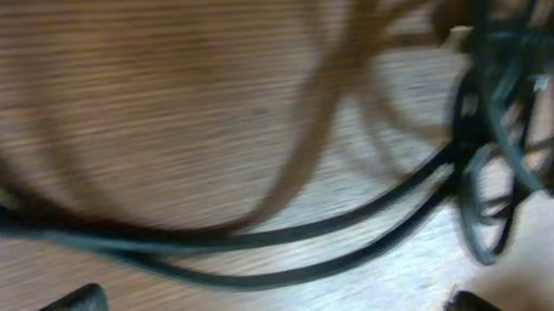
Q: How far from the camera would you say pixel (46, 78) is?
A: Estimated at 0.11 m.
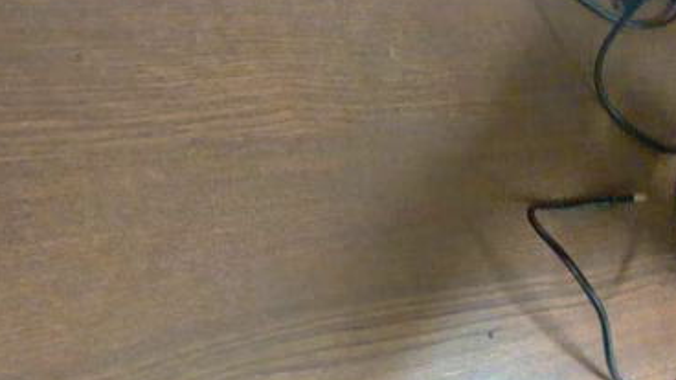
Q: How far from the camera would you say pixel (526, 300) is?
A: Estimated at 0.49 m.
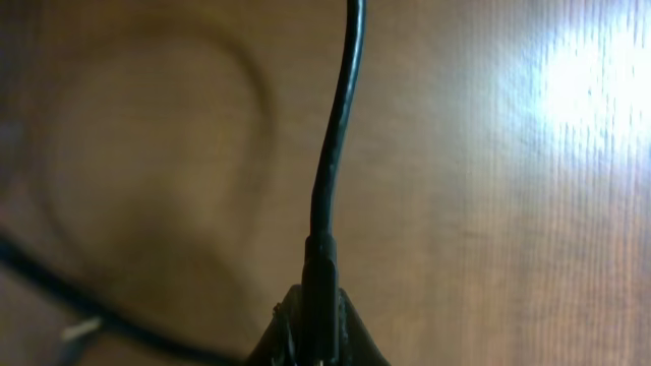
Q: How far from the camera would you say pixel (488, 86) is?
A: Estimated at 0.15 m.
